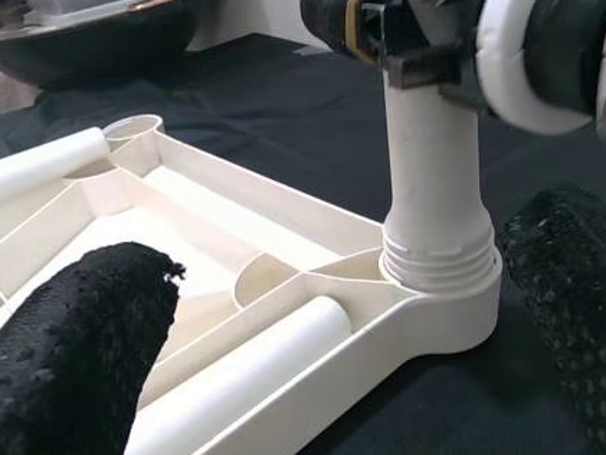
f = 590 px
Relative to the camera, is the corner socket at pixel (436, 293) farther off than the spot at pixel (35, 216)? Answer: no
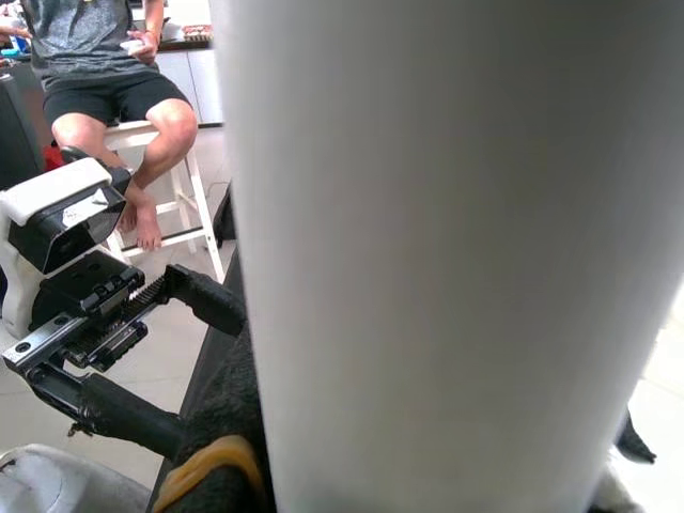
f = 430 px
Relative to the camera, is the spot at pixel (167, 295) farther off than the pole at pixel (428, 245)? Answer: yes
